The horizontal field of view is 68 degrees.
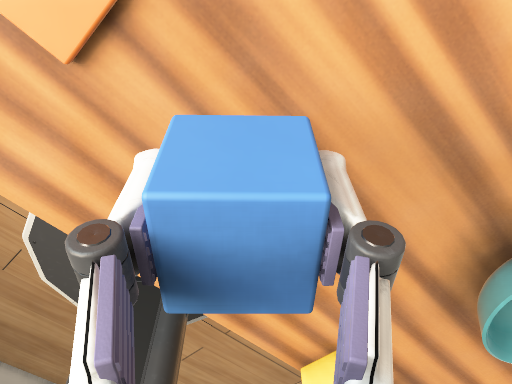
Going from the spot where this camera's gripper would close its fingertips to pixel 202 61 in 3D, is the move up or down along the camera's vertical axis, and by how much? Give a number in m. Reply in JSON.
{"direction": "up", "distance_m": 0.073}

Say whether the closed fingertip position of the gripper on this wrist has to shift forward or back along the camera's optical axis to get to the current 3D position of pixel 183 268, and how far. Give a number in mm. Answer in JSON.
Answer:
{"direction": "back", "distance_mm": 23}

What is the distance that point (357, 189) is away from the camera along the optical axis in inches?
10.14

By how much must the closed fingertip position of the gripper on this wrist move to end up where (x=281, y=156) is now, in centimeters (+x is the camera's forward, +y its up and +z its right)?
(-2.2, 1.3, 1.3)

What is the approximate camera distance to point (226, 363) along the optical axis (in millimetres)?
1682

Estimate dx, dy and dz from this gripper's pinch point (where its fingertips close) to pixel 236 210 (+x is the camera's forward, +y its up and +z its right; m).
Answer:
(-0.036, -0.003, 0.000)

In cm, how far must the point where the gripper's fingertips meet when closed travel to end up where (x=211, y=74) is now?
10.2

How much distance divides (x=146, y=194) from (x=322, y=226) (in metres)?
0.048

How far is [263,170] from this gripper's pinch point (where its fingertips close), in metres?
0.031

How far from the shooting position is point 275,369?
5.625ft

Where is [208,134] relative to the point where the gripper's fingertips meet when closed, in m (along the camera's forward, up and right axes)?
(-0.012, 0.021, -0.010)

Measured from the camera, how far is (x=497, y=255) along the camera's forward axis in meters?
0.295

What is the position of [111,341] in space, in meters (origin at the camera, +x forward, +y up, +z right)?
(0.076, -0.030, -0.029)

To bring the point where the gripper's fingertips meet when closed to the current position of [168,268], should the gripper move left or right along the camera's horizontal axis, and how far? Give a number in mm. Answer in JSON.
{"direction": "left", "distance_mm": 20}

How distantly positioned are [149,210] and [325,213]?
0.047 meters

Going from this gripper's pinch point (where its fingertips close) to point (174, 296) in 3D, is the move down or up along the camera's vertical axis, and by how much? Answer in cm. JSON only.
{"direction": "down", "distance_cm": 3.1}

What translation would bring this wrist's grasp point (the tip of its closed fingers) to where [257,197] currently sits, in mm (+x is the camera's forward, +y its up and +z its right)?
(-38, 1, 6)

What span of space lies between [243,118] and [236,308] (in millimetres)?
65

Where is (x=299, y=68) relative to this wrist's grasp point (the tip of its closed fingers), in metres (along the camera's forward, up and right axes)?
(0.073, 0.070, 0.030)

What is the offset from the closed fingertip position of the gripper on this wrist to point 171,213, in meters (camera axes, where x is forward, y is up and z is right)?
(-0.036, -0.004, -0.017)
